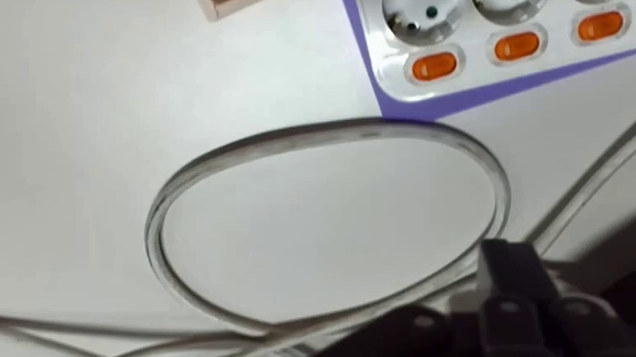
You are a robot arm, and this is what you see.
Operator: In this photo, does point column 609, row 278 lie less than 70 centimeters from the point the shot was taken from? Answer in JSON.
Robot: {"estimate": true}
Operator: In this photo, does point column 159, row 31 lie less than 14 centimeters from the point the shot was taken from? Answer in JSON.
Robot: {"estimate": false}
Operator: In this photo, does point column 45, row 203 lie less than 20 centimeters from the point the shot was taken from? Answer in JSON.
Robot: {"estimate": false}
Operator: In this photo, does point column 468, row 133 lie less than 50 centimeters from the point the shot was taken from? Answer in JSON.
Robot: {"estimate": true}
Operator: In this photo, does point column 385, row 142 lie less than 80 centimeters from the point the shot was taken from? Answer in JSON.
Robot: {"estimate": true}
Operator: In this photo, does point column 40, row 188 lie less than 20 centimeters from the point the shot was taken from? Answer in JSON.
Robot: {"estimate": false}
